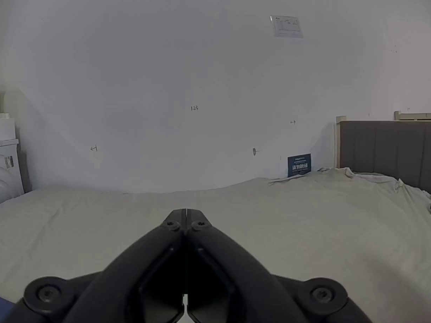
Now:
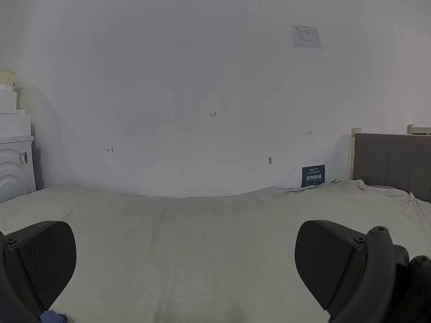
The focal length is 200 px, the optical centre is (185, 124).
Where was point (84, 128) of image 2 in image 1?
[67, 128]
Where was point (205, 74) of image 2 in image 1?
[185, 68]
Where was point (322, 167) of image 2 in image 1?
[308, 156]
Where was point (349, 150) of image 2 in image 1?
[335, 138]
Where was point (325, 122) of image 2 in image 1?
[309, 111]
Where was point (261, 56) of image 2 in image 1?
[241, 48]
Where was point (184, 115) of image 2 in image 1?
[165, 110]
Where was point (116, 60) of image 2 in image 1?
[96, 58]
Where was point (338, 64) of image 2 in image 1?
[320, 53]
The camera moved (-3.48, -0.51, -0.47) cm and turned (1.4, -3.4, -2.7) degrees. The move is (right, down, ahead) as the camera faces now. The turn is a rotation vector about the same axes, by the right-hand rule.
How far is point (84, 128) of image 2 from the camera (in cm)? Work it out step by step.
In image 1: (67, 128)
Lens distortion: too large to triangulate
Estimated depth ≈ 121.9 cm
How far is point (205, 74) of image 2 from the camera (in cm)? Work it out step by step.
In image 1: (185, 68)
Lens distortion: small
With the camera's turn undone = (185, 68) rotated by (-1.4, 3.4, 2.7) degrees = (199, 73)
Shift in x = 199 - 205 = -6 px, too small to triangulate
Estimated depth ≈ 115.7 cm
